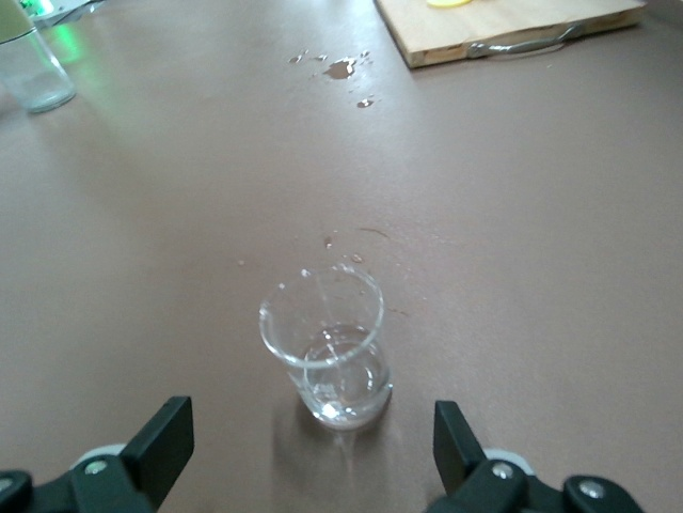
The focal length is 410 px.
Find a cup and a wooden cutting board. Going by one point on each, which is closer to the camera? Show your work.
Cup: pixel (321, 317), depth ≈ 22.8 cm
Wooden cutting board: pixel (430, 34), depth ≈ 44.9 cm
Compare the depths: 22.8 < 44.9
Closer to the camera: cup
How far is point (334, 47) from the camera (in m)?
0.521
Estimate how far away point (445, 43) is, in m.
0.426
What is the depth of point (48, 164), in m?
0.428
